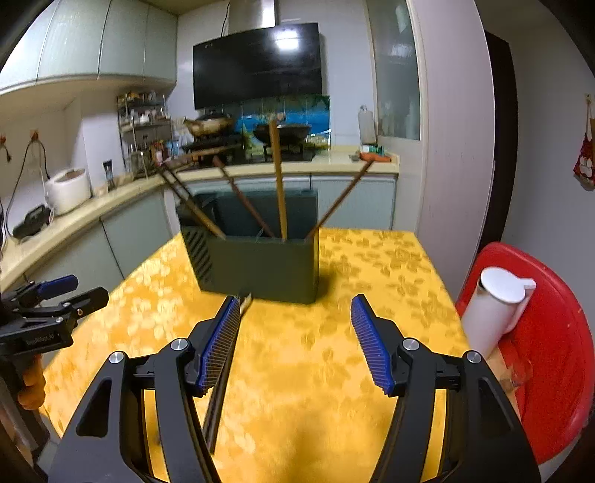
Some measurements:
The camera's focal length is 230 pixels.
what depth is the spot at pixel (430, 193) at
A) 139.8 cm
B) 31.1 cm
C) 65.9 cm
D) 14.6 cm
C) 65.9 cm
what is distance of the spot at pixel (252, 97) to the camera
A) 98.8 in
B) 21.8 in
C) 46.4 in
C) 46.4 in
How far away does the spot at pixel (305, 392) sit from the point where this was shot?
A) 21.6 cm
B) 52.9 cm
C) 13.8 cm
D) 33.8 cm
A) 21.6 cm
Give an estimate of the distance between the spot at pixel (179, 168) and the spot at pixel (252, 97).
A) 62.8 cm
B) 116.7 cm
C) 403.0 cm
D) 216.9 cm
A) 62.8 cm
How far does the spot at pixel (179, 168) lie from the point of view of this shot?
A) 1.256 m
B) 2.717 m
A) 1.256 m
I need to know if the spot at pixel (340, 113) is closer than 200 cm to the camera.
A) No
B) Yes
B) Yes
